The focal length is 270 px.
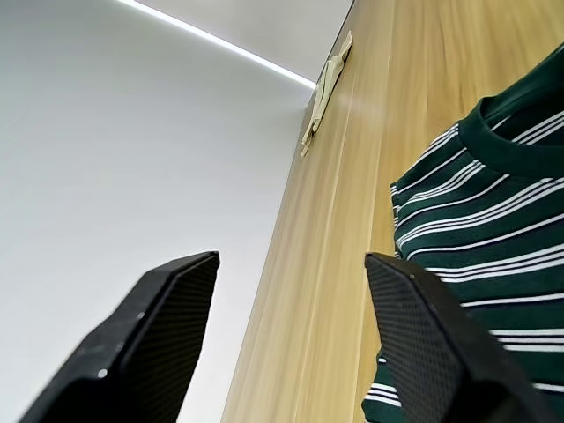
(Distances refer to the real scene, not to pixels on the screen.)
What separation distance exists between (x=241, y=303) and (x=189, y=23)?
965 millimetres

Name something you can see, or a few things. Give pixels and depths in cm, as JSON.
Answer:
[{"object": "striped cloth", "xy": [477, 264], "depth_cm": 14.2}]

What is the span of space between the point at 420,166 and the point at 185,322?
7.93 inches

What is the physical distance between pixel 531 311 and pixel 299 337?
294 mm

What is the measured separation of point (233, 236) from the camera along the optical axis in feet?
2.489

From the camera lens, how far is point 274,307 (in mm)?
535

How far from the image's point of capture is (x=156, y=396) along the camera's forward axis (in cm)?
6.1

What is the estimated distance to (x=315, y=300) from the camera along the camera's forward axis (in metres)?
0.354

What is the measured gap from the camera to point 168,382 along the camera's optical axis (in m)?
0.066

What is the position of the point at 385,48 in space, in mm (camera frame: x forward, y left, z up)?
(409, -152, 277)

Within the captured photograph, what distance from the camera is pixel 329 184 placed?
0.458 meters

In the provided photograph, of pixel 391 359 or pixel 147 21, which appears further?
pixel 147 21

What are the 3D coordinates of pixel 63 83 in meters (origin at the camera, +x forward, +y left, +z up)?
(0.724, 0.611, 0.401)

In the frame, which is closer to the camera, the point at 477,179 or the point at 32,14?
the point at 477,179

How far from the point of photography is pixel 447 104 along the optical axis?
0.737 ft

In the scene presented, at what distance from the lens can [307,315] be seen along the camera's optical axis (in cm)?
36.1

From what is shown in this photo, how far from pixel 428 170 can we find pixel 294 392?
0.960 feet

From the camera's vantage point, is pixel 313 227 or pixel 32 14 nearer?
pixel 313 227
